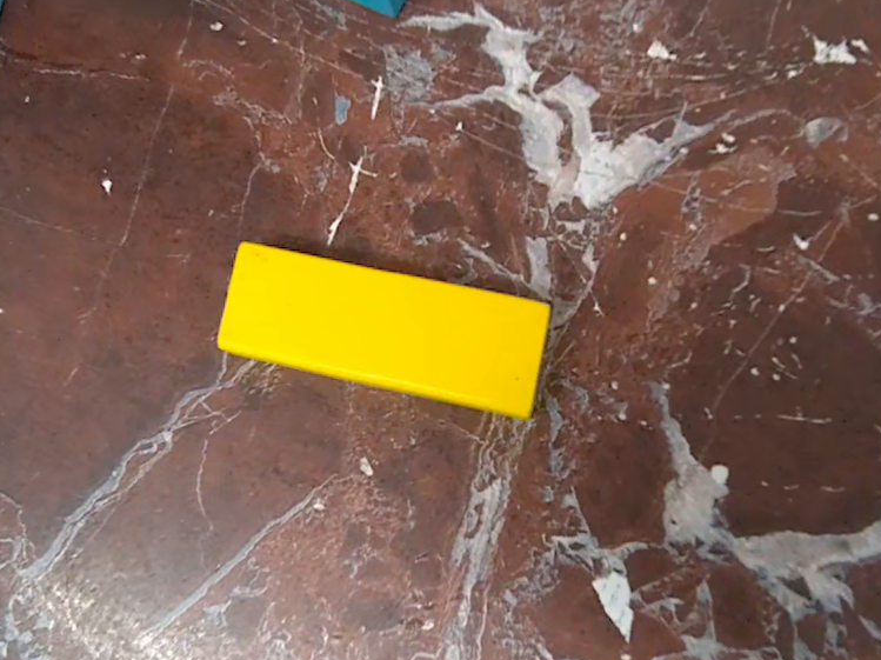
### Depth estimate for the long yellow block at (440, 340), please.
8.6 in

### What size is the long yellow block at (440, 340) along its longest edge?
3.6 in

